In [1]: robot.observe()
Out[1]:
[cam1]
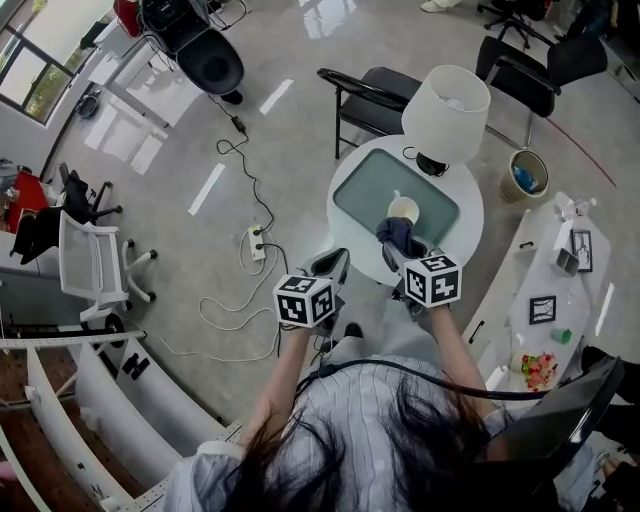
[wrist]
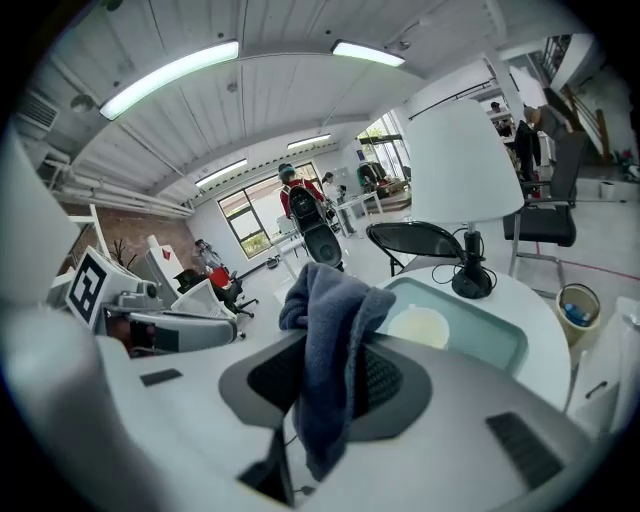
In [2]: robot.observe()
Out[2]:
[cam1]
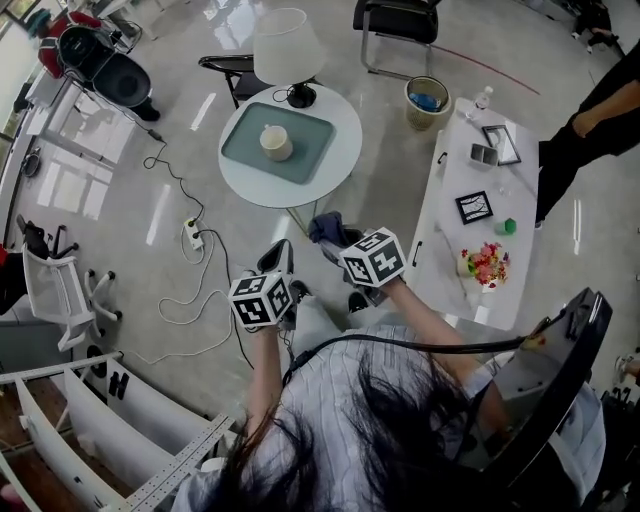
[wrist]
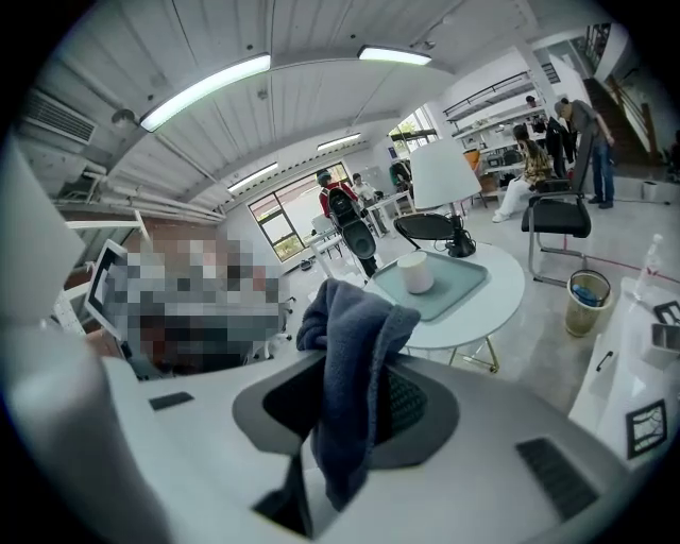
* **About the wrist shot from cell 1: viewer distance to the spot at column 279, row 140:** 2.87 meters
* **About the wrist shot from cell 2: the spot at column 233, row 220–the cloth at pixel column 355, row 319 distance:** 5.31 meters
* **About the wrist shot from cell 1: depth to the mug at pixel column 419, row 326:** 0.17 meters
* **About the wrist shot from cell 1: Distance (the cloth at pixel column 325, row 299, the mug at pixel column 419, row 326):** 0.17 meters
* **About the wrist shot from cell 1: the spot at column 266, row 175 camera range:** 4.14 meters
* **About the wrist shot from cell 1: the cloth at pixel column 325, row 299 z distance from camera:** 0.09 meters
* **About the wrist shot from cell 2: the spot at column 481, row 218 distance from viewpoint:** 2.05 meters
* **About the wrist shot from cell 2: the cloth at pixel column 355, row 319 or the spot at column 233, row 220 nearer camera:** The cloth at pixel column 355, row 319
